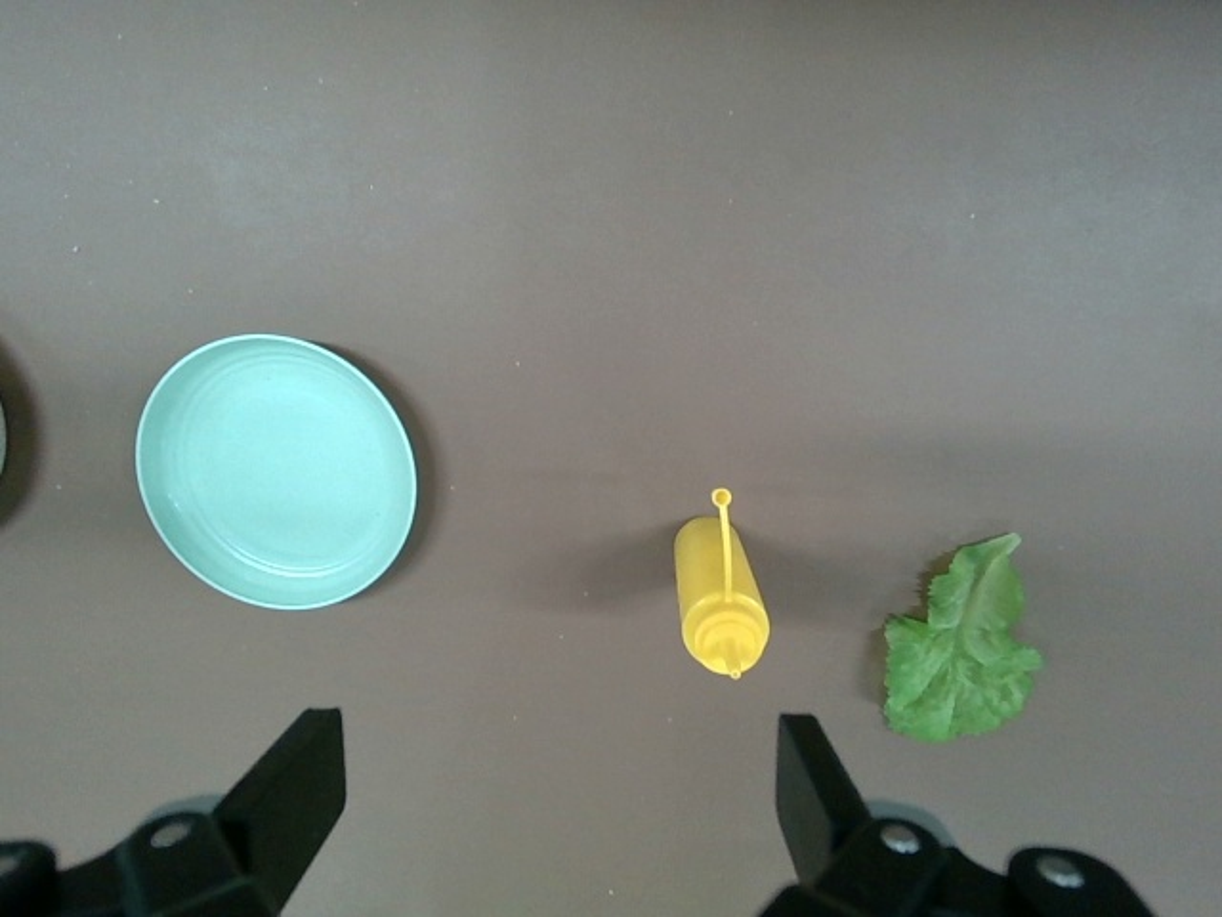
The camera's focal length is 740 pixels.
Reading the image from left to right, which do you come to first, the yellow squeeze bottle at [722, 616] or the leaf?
the yellow squeeze bottle
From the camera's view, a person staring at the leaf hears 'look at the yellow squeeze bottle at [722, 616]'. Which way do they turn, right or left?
left
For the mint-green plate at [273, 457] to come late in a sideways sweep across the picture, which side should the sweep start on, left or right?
right
